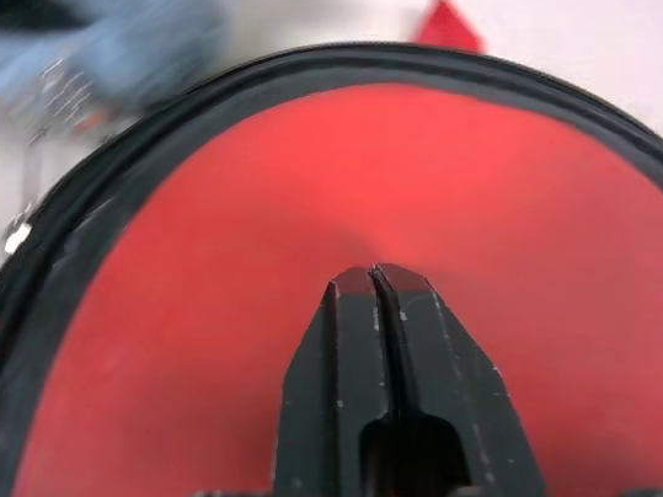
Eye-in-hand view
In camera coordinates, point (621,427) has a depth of 9.6 cm.
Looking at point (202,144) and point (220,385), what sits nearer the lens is point (220,385).
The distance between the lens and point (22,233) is 10.2 cm.
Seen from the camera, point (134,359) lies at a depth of 9.5 cm.
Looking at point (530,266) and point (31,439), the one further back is point (530,266).
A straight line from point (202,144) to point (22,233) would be 4.4 cm long.
